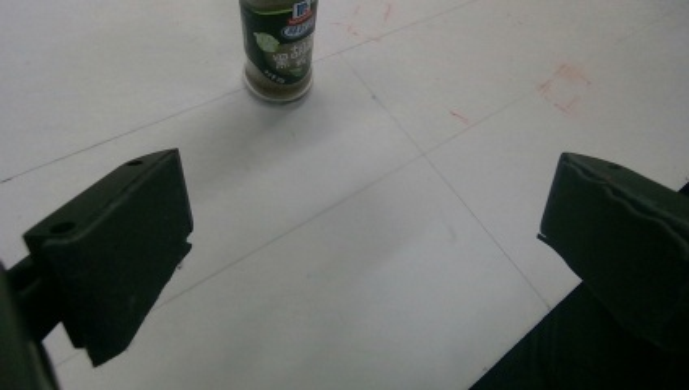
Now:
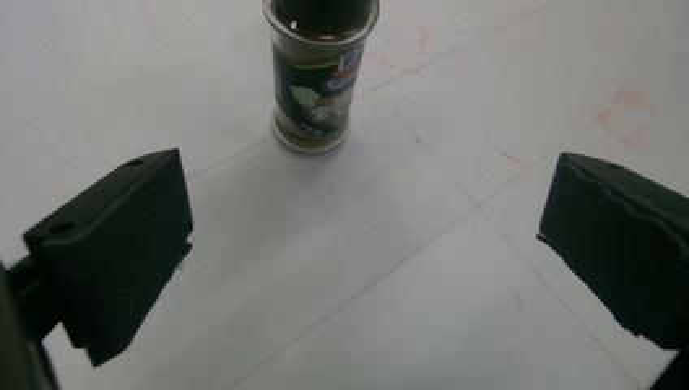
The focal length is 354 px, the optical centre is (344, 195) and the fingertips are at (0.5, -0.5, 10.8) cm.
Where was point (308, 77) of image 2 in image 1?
[268, 23]
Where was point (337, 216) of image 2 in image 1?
[296, 156]
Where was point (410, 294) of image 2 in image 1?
[356, 223]
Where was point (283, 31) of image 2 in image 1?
out of view
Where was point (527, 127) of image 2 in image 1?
[474, 92]
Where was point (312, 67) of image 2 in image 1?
[270, 13]
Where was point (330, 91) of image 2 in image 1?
[288, 39]
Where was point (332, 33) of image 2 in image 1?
out of view
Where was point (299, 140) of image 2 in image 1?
[266, 90]
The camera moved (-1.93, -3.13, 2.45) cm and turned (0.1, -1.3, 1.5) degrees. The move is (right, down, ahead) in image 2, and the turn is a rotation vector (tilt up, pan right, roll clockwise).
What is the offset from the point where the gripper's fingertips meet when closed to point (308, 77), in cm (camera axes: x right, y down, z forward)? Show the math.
In image 1: (268, 23)
Lens distortion: small
With the camera's turn undone = (268, 23) rotated by (-0.1, 1.3, -1.5) degrees = (272, 27)
Disparity in y = 27 - 77 = -50 px
Pixels from centre = 27 - 195 = -168 px
Depth = (focal length * move down - pixels from centre * move ahead) / disparity = (354 * (-3.13) - (-168) * 2.45) / (-50) = (-1108.02 - (-411.6)) / (-50) = -696.42 / (-50) = 13.9 cm
Right of the camera = (x - centre x) * depth / focal length = (308 - 344) * 13.9 / 354 = -1.4 cm
Down from the camera = (y - centre y) * depth / focal length = (77 - 195) * 13.9 / 354 = -4.6 cm
From the fingertips = (right, down, depth) - fingertips = (-1.4, -4.6, 13.9) - (0.5, -0.5, 10.8) = (-1.9, -4.1, 3.1) cm
Between the fingers? no
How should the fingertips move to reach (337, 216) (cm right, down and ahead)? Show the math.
In image 1: (296, 156)
Lens distortion: small
With the camera's turn undone = (296, 156) rotated by (-0.1, 1.3, -1.5) degrees = (303, 158)
Disparity in y = 158 - 216 = -58 px
Pixels from centre = 158 - 195 = -37 px
Depth = (focal length * move down - pixels from centre * move ahead) / disparity = (354 * (-3.13) - (-37) * 2.45) / (-58) = (-1108.02 - (-90.65)) / (-58) = -1017.37 / (-58) = 17.5 cm
Right of the camera = (x - centre x) * depth / focal length = (337 - 344) * 17.5 / 354 = -0.3 cm
Down from the camera = (y - centre y) * depth / focal length = (216 - 195) * 17.5 / 354 = 1.0 cm
From the fingertips = (right, down, depth) - fingertips = (-0.3, 1.0, 17.5) - (0.5, -0.5, 10.8) = (-0.8, 1.5, 6.7) cm
Between the fingers? no
